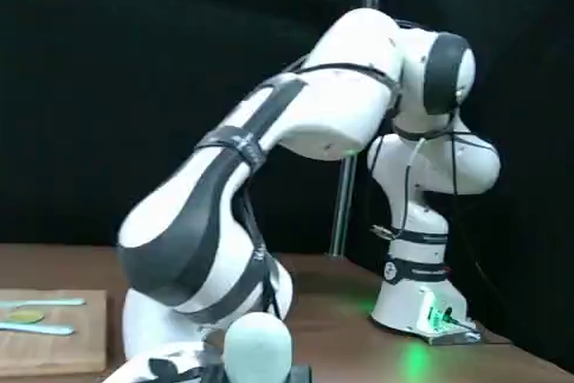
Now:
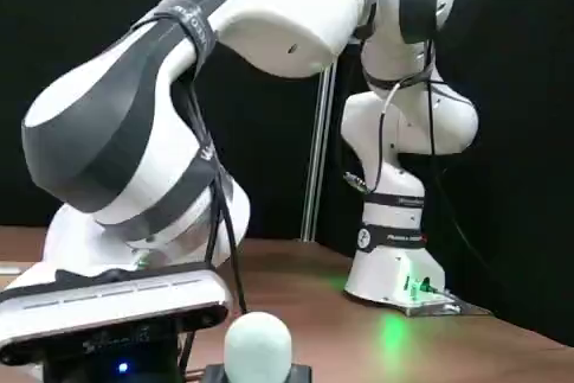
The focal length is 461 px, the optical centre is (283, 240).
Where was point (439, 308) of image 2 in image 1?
[461, 337]
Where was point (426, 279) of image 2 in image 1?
[448, 309]
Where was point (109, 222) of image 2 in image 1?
[183, 311]
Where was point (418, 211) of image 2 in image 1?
[441, 247]
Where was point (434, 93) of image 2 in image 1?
[458, 142]
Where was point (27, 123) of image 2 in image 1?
[123, 244]
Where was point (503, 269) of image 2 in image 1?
[522, 301]
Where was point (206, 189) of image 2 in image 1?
[259, 283]
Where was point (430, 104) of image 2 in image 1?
[453, 153]
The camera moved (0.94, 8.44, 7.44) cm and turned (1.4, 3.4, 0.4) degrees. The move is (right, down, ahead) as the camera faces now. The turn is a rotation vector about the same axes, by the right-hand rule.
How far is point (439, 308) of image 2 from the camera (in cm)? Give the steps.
In image 1: (461, 337)
Lens distortion: small
Without the rotation = (461, 337) rotated by (-1.4, -3.4, -0.4) degrees = (432, 346)
Disparity in y = 346 - 308 = 38 px
Pixels from centre = 346 - 240 = 106 px
Depth = (focal length · move down - pixels from centre · move ahead) / disparity = (461 · 8.44 - 106 · 7.44) / 38 = (3890.84 - 788.64) / 38 = 3102.2 / 38 = 81.6 cm
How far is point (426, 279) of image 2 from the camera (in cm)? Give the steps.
In image 1: (448, 309)
Lens distortion: small
Without the rotation = (448, 309) rotated by (-1.4, -3.4, -0.4) degrees = (419, 318)
Disparity in y = 318 - 279 = 39 px
Pixels from centre = 318 - 240 = 78 px
Depth = (focal length · move down - pixels from centre · move ahead) / disparity = (461 · 8.44 - 78 · 7.44) / 39 = (3890.84 - 580.32) / 39 = 3310.52 / 39 = 84.9 cm
